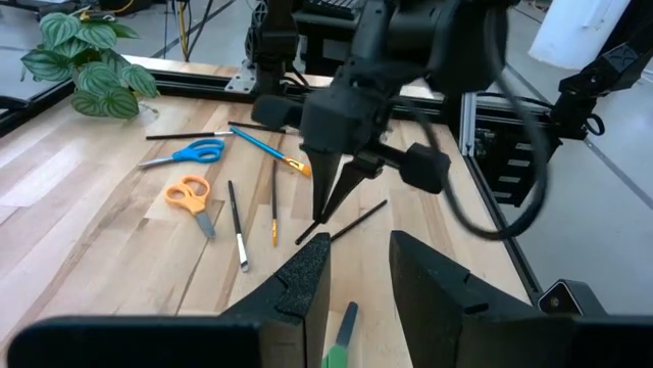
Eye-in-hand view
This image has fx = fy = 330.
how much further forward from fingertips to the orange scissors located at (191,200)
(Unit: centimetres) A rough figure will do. 29 cm.
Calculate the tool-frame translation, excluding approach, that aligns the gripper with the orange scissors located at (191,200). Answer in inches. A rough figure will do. You'd move 7 in to the left and 4 in down.
